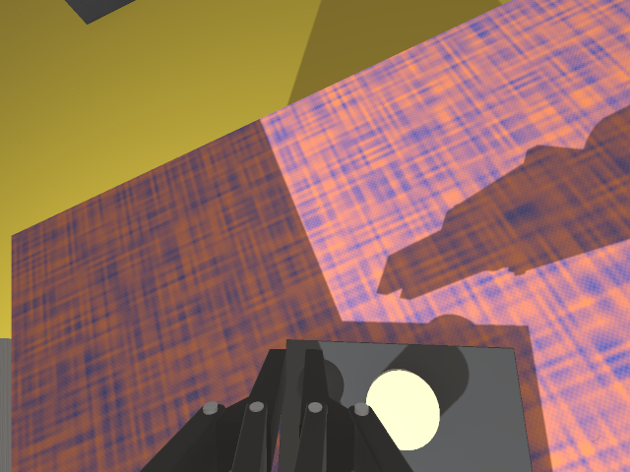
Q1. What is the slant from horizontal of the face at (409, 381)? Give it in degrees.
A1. ~0 degrees

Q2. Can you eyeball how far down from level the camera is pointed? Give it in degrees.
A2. ~67 degrees

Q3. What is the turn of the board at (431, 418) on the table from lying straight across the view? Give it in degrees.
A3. ~2 degrees

